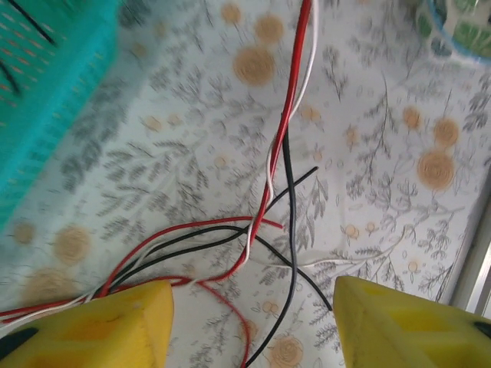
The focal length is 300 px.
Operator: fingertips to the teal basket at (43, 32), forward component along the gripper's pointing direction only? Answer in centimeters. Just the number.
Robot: 21.1
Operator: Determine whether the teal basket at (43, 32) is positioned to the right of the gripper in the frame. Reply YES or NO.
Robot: NO
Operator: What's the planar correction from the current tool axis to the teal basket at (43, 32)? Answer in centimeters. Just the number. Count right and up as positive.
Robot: -17.6, 7.8
